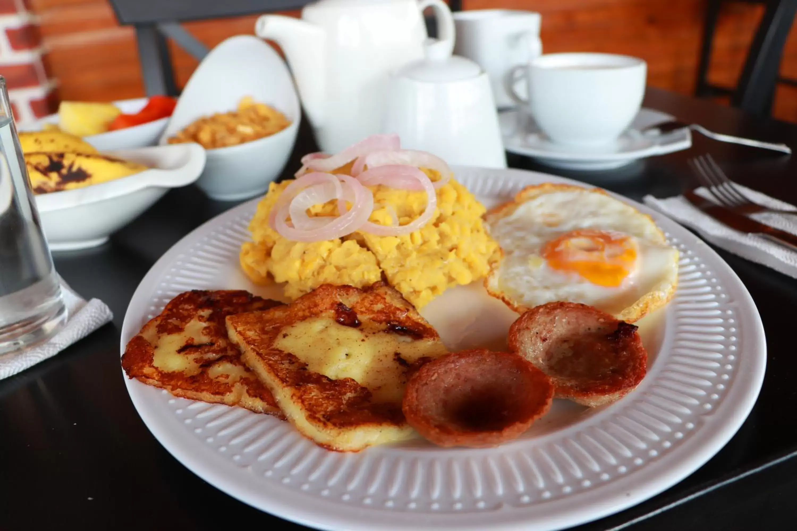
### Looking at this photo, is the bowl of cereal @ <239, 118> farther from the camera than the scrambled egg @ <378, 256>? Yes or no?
Yes.

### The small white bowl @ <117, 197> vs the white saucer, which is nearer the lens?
small white bowl

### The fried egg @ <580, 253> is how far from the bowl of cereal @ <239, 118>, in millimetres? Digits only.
244

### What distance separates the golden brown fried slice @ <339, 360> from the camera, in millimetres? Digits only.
335

